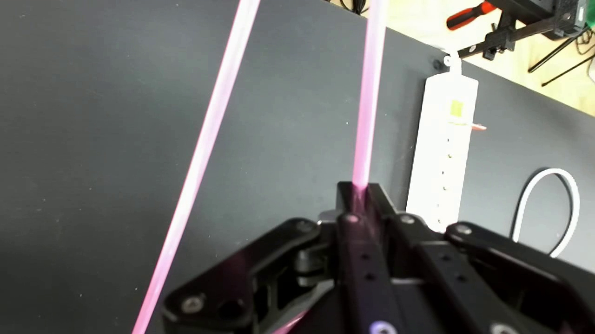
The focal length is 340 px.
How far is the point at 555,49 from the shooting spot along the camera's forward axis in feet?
5.484

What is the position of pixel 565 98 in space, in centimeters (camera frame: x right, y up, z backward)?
(136.7, 36.4, -175.3)

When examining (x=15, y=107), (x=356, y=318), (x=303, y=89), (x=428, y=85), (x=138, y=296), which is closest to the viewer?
(x=356, y=318)

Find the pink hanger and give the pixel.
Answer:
(195, 178)

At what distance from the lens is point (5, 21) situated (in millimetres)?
281

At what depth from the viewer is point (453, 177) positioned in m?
0.436

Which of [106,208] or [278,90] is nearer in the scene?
[106,208]

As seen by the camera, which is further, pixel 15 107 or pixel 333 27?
pixel 333 27

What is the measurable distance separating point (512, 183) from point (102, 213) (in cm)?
54.8

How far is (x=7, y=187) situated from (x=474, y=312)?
354 mm

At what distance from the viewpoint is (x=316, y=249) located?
119mm

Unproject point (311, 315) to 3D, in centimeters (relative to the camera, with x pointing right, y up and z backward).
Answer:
(0.3, -3.6, -8.4)

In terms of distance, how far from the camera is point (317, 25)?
383 millimetres

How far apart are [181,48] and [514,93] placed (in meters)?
0.470

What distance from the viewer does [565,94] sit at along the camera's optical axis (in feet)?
5.742

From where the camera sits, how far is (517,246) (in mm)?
111

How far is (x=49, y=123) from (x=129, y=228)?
0.115 metres

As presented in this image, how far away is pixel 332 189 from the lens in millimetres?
401
